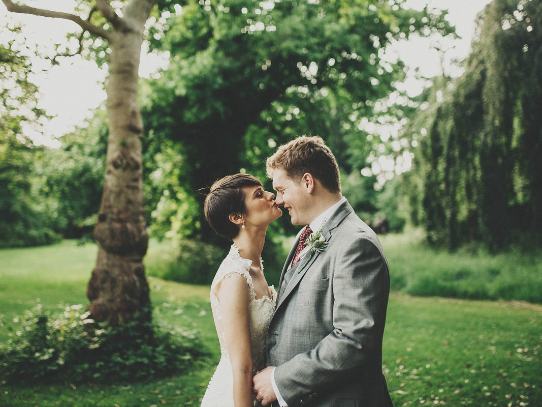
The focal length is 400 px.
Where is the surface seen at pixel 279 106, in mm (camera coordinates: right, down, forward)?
(287, -3440, 14375)

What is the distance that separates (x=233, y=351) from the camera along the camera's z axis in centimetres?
221

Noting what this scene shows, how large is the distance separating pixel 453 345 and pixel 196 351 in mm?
4519

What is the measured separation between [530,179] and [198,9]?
8759 mm

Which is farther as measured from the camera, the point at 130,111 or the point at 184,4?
the point at 184,4

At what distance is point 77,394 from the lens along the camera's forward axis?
16.5ft

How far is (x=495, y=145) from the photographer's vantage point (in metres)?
9.01

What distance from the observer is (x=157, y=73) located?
1199 cm

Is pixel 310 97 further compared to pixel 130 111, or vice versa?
pixel 310 97

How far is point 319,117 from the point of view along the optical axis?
45.0 ft

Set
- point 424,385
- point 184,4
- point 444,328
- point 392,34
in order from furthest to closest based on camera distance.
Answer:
point 392,34, point 184,4, point 444,328, point 424,385

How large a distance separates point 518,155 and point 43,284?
14.6 meters

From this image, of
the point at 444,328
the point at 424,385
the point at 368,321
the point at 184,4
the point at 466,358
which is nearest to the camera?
the point at 368,321

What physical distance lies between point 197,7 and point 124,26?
442 cm

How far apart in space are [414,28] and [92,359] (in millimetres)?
12073

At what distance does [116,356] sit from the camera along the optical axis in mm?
5603

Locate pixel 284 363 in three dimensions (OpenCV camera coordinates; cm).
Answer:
(7, 81, 205)

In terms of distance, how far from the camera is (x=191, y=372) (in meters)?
6.07

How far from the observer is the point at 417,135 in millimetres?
11435

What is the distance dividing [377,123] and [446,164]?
475 cm

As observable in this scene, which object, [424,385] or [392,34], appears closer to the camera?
[424,385]

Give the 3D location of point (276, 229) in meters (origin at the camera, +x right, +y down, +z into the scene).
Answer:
(0.19, 0.96, 14.87)

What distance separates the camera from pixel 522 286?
1079cm
